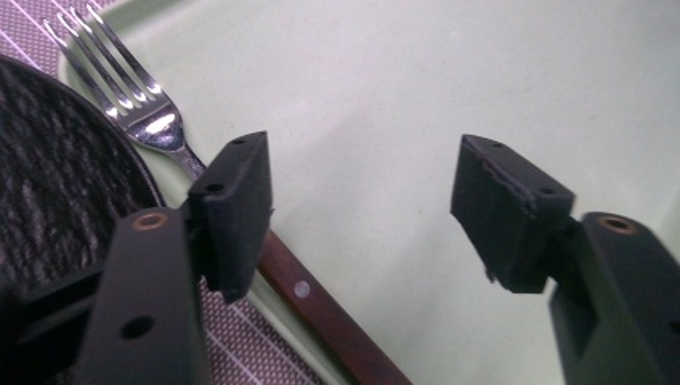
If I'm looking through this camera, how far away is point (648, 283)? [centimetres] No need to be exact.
The z-distance from the camera to point (648, 283) is 6 centimetres.
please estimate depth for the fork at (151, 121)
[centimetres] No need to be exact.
The fork at (151, 121) lies at roughly 15 centimetres from the camera.
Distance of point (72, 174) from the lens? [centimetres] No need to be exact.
The distance between the lens and point (72, 174) is 12 centimetres.
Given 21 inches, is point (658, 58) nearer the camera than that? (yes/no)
yes
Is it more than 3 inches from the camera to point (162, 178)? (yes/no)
yes
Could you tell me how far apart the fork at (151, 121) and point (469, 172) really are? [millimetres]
Measured in 3D, the distance from the fork at (151, 121) to point (469, 172) is 129 millimetres.
